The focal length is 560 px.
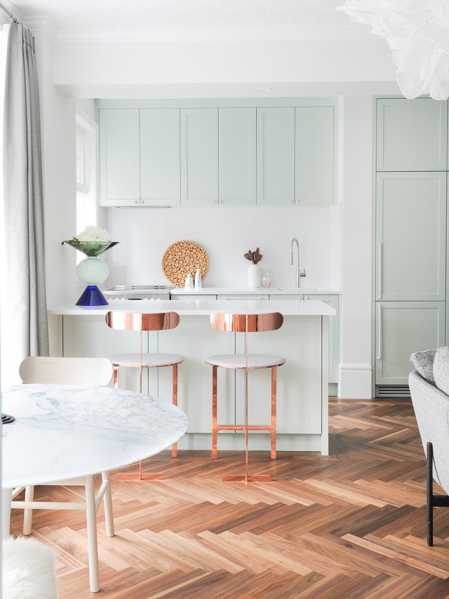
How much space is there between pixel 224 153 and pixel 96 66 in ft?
6.22

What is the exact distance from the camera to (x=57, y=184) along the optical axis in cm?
372

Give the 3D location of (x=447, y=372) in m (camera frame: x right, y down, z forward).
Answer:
(0.86, 0.28, 2.16)

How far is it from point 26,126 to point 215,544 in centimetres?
239

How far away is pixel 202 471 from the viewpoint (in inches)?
129

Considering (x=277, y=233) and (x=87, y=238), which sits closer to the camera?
(x=87, y=238)

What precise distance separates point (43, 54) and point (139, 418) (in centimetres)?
281

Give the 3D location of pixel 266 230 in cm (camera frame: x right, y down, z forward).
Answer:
(43, -71, 573)

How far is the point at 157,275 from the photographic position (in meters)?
5.82

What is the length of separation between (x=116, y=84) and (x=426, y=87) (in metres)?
2.21

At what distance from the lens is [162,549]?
237cm

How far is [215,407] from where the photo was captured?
343 cm

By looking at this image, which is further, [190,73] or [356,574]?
[190,73]

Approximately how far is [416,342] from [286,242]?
1.63 m

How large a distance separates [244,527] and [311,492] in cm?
54

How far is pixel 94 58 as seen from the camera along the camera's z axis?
12.0 ft

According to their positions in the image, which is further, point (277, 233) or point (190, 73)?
point (277, 233)

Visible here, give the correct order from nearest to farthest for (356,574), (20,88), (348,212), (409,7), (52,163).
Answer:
(409,7) → (356,574) → (20,88) → (52,163) → (348,212)

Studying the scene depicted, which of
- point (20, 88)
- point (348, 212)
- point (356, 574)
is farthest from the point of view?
point (348, 212)

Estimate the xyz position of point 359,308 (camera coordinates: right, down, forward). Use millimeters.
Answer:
(1204, 77, 4984)

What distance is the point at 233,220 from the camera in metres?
5.75

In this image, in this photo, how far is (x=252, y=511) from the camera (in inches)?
108

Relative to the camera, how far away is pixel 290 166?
5309mm
